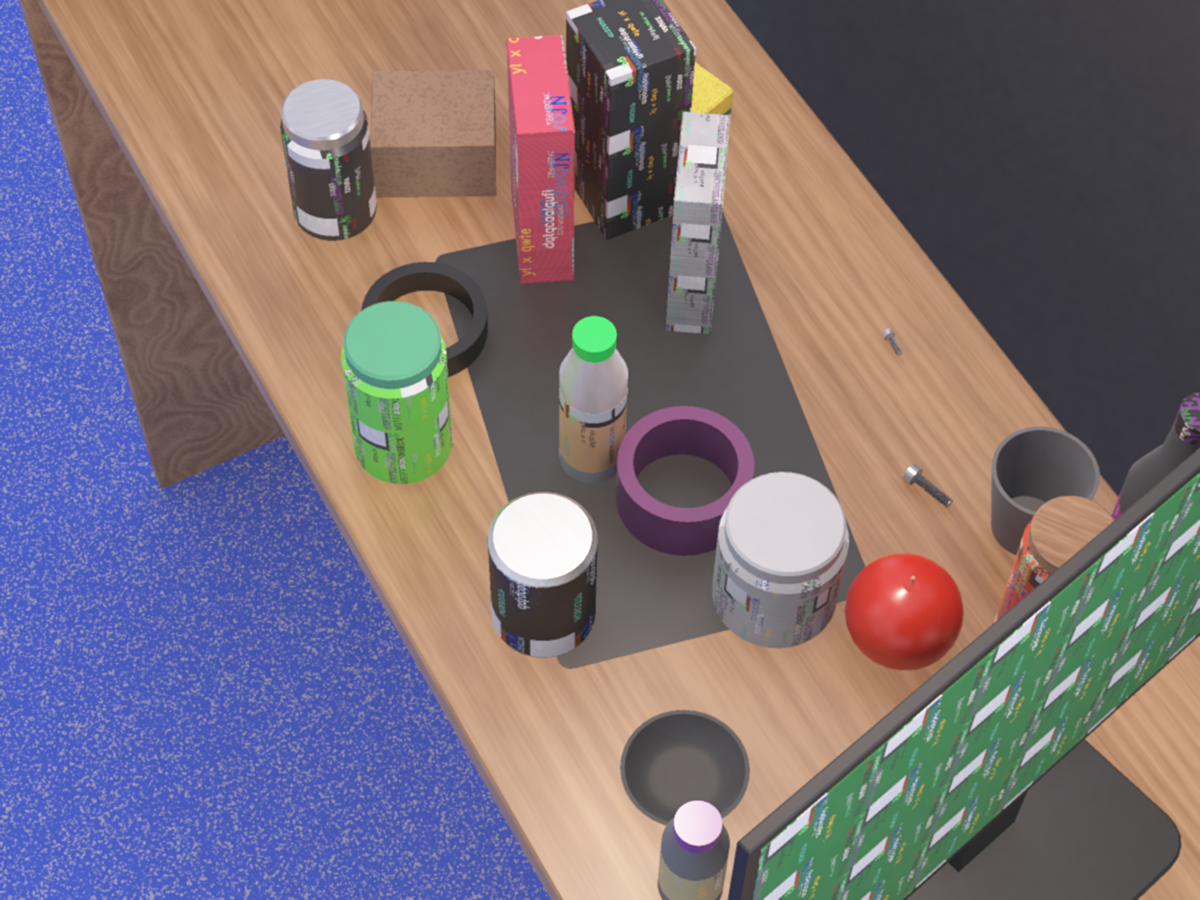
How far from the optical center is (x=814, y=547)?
1526 millimetres

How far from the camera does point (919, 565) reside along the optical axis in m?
1.56

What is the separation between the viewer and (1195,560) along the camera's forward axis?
51.56 inches

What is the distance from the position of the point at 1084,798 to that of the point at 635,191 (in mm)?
577

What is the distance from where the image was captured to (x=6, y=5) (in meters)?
3.05

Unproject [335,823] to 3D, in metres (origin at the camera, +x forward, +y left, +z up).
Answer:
(2.419, 0.282, -0.399)

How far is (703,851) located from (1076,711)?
0.25 meters

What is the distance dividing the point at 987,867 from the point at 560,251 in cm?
56.9

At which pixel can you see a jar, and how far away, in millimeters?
(397,392), 1569 millimeters

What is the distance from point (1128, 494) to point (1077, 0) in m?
0.55

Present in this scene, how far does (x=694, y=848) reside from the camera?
1.42m

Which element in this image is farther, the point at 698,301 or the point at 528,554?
the point at 698,301

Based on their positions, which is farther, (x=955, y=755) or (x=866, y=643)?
(x=866, y=643)

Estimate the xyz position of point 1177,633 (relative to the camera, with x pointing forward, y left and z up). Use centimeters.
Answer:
(142.3, -36.3, -11.5)

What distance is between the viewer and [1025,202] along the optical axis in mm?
2099

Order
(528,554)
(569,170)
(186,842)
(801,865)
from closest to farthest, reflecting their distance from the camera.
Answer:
(801,865)
(528,554)
(569,170)
(186,842)

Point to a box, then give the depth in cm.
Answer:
[697,221], 163.3 cm

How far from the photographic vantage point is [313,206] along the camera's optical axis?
5.750 feet

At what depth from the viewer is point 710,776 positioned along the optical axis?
154.4 centimetres
